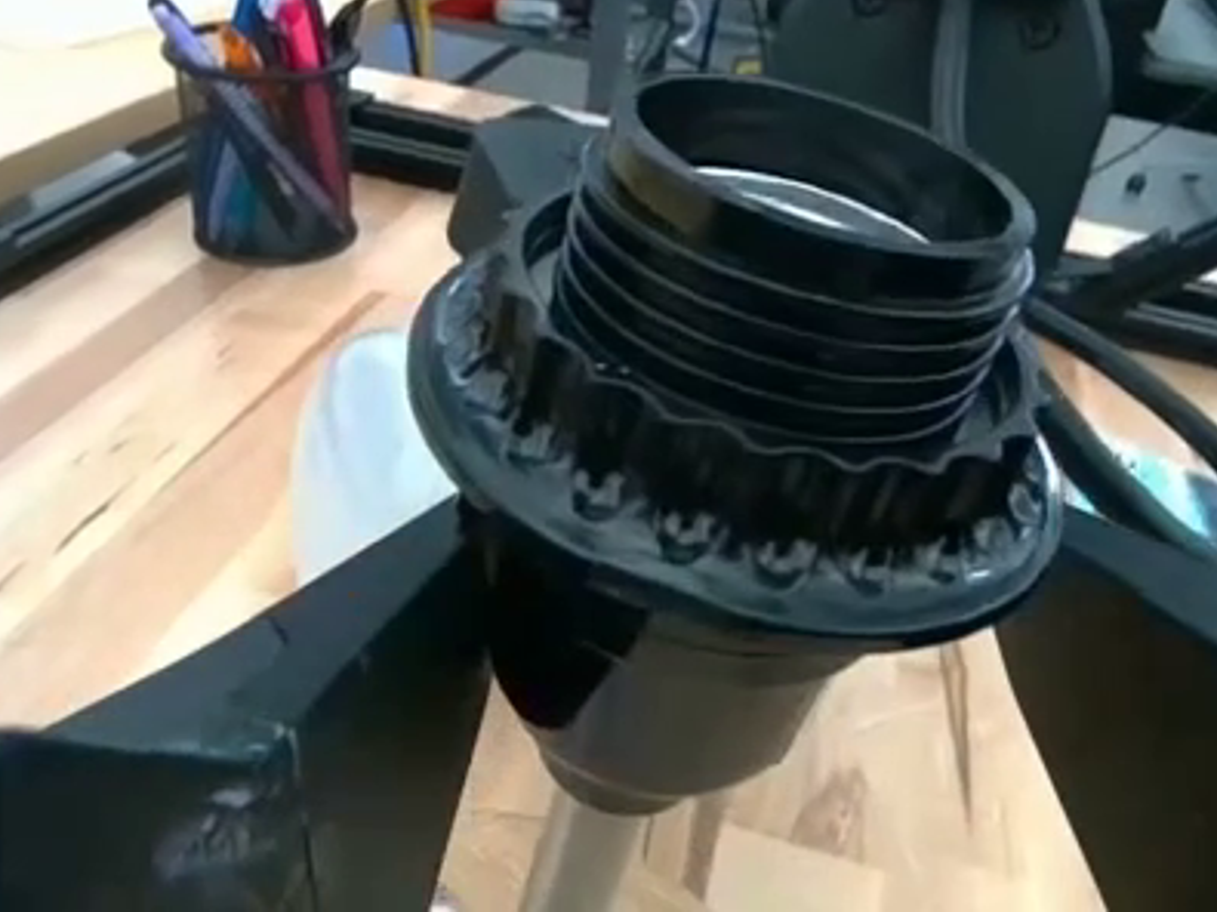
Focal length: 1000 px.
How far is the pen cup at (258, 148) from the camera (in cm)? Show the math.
Real size ≈ 9.2 cm
Edge pixels: (258, 72), (258, 263)
Size in the image = 263 − 72 = 191 px
Depth = focal length × real size / size in the image = 1000 × 9.2 / 191 = 48.2 cm
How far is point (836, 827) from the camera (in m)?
0.276
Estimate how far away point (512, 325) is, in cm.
8.1
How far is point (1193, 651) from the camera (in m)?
0.071
